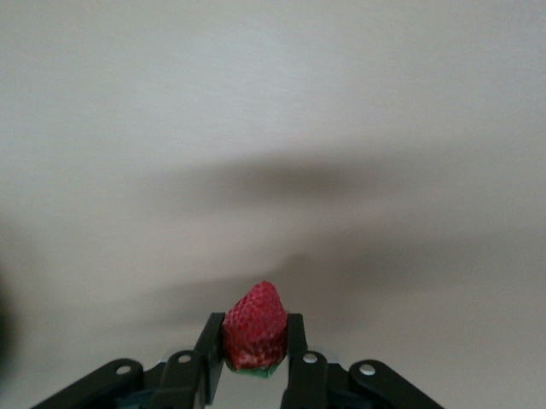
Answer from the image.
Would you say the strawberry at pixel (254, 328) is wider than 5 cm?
No

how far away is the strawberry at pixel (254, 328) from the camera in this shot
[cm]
Its depth is about 14.3 cm.

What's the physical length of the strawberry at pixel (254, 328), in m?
It's about 0.041 m long.

